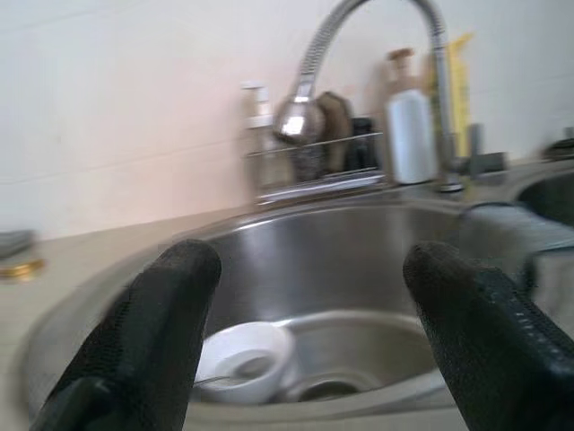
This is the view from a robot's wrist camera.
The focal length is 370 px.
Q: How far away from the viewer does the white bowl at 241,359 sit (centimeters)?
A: 45.0
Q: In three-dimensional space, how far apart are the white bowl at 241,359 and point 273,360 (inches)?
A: 1.7
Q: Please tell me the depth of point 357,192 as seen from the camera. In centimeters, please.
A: 54.4
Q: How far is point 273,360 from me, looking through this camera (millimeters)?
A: 435
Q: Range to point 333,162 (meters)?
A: 0.541
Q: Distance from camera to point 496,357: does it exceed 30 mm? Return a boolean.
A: true
